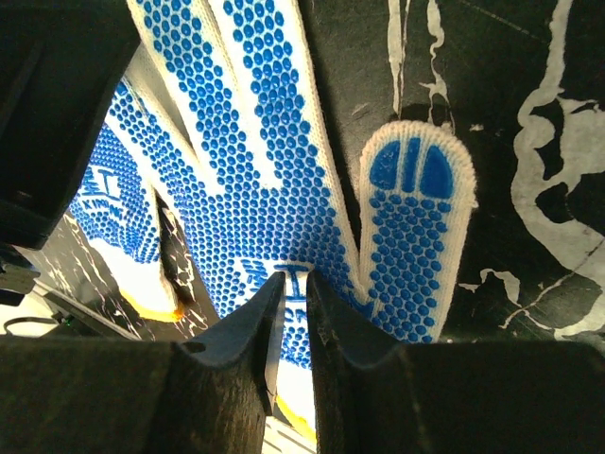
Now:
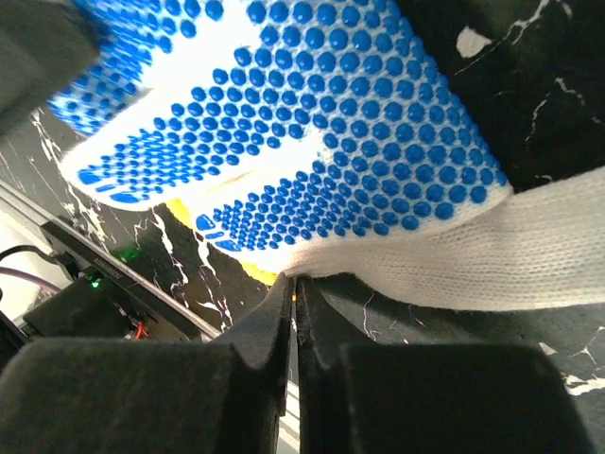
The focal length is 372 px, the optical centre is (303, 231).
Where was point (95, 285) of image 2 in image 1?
[68, 324]
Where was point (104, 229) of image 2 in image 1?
[67, 282]
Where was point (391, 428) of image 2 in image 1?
on the gripper
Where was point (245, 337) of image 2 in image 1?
on the gripper
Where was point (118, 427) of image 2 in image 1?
on the gripper
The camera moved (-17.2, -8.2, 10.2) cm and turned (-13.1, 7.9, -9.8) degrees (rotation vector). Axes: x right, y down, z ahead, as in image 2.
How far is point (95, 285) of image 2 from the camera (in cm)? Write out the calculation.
Same point in image 1: (68, 324)
Lens distortion: small
Without the rotation = (68, 324) rotated by (13.1, -7.9, 9.8) degrees = (-12, 193)
Parallax in x = -12 - 95 = -107 px
Pixels from centre = -12 - 303 = -315 px
Depth = (focal length * move right - pixels from centre * move ahead) / parallax = (372 * (-17.2) - (-315) * 10.2) / (-107) = (-6398.4 - (-3213)) / (-107) = -3185.4 / (-107) = 29.8 cm
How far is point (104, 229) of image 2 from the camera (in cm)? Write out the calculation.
Same point in image 1: (67, 282)
Lens distortion: small
Without the rotation = (67, 282) rotated by (13.1, -7.9, 9.8) degrees = (-13, 147)
Parallax in x = -13 - 104 = -117 px
Pixels from centre = -13 - 303 = -316 px
Depth = (focal length * move right - pixels from centre * move ahead) / parallax = (372 * (-17.2) - (-316) * 10.2) / (-117) = (-6398.4 - (-3223.2)) / (-117) = -3175.2 / (-117) = 27.1 cm
